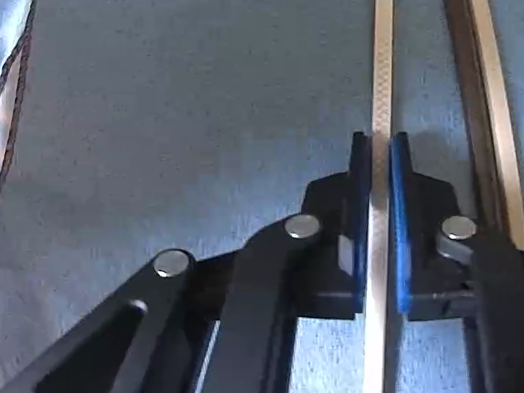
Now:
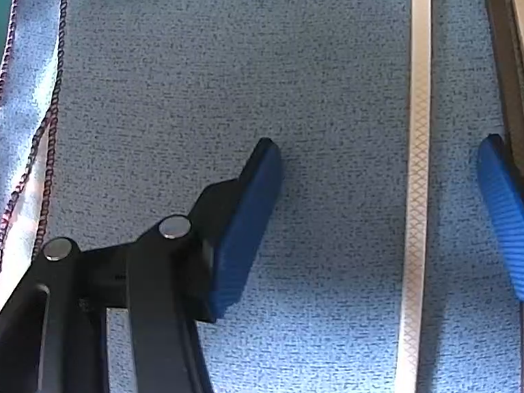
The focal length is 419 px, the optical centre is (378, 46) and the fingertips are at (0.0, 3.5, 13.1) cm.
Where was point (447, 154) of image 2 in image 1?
[404, 75]
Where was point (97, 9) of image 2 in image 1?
out of view
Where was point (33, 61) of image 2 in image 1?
out of view
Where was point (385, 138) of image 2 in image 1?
[348, 62]
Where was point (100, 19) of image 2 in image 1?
out of view
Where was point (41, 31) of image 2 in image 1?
out of view
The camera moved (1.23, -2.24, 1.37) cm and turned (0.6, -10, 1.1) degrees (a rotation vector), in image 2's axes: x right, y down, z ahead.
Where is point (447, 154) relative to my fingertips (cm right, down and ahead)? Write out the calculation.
Same point in image 1: (404, 75)
Lens distortion: small
Corrected for the turn = (404, 75) rotated by (-0.6, 10, -1.1) degrees = (480, 79)
Disparity in y = 79 - 154 = -75 px
Pixels from centre = 79 - 46 = 33 px
Depth = (focal length × move down - pixels from centre × move ahead) / disparity = (419 × (-2.24) - 33 × 1.37) / (-75) = (-938.56 - 45.21) / (-75) = -983.77 / (-75) = 13.1 cm
Right of the camera = (x - centre x) × depth / focal length = (447 - 378) × 13.1 / 419 = 2.2 cm
Down from the camera = (y - centre y) × depth / focal length = (154 - 46) × 13.1 / 419 = 3.4 cm
Offset = (right, down, depth) - fingertips = (2.2, 3.4, 13.1) - (0.0, 3.5, 13.1) = (2.2, -0.1, 0.0) cm
Between the fingers? maybe
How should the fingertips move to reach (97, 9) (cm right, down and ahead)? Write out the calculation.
Same point in image 1: out of view, so can't triangulate
Depth by eye ≈ 14.3 cm
Right of the camera ≈ -11.5 cm
Down from the camera ≈ -1.5 cm
Offset = (right, down, depth) - fingertips = (-11.5, -1.5, 14.3) - (0.0, 3.5, 13.1) = (-11.5, -5.0, 1.2) cm
Between the fingers? no
